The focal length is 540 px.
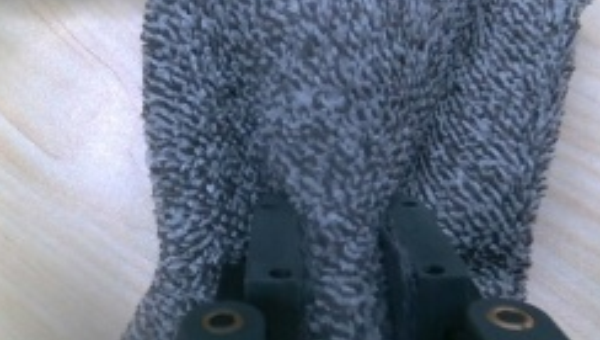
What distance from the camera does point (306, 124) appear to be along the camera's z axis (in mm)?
94

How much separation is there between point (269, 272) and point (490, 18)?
0.065 meters

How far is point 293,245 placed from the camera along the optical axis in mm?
79

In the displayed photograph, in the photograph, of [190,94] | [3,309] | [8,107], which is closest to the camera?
[190,94]

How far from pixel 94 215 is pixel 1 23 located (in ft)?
0.231

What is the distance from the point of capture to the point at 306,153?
93 mm

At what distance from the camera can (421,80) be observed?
0.096 metres

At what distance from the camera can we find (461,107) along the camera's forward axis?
0.321ft

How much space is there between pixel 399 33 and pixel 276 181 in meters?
0.034

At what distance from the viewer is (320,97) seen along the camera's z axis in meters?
0.094

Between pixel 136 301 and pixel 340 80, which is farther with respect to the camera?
pixel 136 301

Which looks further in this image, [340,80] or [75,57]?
[75,57]

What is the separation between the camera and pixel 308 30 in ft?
0.314

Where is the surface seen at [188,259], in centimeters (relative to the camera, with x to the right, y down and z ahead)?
(-1.9, 1.5, 9.0)

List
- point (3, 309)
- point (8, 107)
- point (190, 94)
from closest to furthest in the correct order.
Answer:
point (190, 94) → point (3, 309) → point (8, 107)

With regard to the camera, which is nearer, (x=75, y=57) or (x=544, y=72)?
(x=544, y=72)

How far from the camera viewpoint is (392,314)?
83mm

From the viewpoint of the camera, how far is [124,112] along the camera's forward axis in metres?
0.146

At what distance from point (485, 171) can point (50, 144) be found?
0.110 metres

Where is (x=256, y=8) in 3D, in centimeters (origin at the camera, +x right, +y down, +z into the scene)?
(-0.8, -2.9, 9.7)

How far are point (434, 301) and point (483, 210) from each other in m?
0.027

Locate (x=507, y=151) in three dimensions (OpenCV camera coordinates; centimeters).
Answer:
(3.6, -0.3, 9.5)
